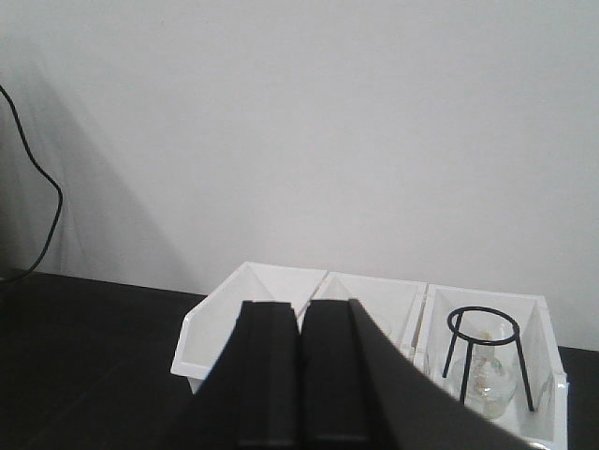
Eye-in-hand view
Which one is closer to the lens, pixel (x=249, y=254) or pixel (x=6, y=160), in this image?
Pixel (x=249, y=254).
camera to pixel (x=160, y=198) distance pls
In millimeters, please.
Roughly 908 mm.
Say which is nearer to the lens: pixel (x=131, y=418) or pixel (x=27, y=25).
Pixel (x=131, y=418).
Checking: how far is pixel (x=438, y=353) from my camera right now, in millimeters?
Roughly 630 mm.
